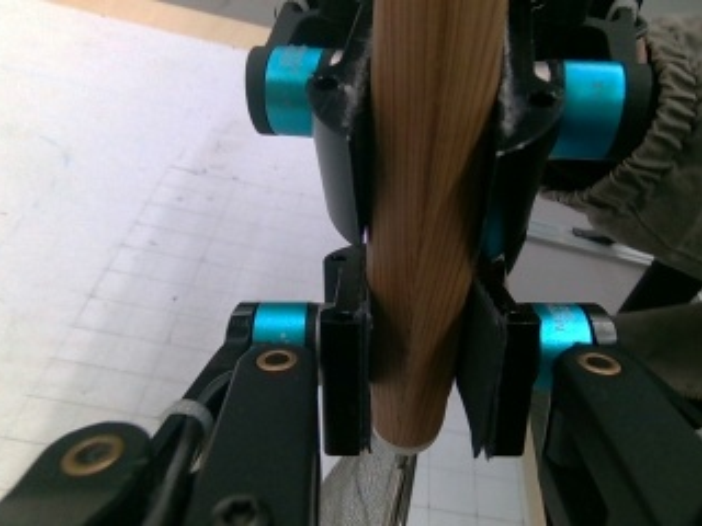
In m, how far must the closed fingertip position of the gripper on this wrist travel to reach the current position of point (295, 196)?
0.24

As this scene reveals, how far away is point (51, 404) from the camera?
0.22m

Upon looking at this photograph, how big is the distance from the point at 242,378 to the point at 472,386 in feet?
0.14

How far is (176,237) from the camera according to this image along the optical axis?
299mm

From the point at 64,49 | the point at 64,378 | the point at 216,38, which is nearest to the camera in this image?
the point at 64,378

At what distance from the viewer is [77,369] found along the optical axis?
0.23 metres

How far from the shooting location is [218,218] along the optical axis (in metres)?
0.32

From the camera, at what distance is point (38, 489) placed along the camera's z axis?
0.166ft

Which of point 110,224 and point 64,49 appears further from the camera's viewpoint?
point 64,49

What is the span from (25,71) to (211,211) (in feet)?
0.70

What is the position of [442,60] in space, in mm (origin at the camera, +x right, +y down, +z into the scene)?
(13, -29, 67)

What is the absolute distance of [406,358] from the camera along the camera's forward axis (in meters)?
0.09

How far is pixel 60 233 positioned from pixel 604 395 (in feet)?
1.00

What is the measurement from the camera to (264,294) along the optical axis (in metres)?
0.28

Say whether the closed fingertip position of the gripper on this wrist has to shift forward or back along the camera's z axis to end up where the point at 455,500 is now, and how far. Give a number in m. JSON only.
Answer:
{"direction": "forward", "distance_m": 0.112}

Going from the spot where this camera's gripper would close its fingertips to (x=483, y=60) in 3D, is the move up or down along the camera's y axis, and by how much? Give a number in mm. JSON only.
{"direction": "up", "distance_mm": 37}

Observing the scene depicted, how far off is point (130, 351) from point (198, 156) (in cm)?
16.5

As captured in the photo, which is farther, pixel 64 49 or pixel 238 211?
pixel 64 49

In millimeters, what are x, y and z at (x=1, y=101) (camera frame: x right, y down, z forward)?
(-256, -118, 353)

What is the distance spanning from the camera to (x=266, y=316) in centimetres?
8.5

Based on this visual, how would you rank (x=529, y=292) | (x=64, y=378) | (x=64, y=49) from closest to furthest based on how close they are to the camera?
(x=64, y=378) < (x=64, y=49) < (x=529, y=292)

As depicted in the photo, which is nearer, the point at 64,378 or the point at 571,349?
the point at 571,349

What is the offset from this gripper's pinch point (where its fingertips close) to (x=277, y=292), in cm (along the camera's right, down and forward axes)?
(-5.6, 1.0, 17.2)

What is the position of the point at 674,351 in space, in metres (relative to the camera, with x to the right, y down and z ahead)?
(0.269, 0.074, 0.385)

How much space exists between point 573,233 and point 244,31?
1284mm

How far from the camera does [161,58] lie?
0.43 meters
